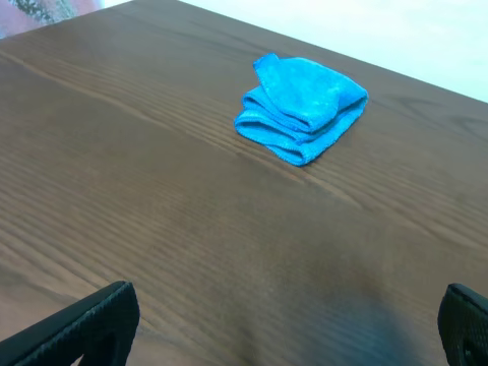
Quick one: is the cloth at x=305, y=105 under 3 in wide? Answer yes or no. No
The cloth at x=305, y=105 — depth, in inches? The depth is 14.3 in.
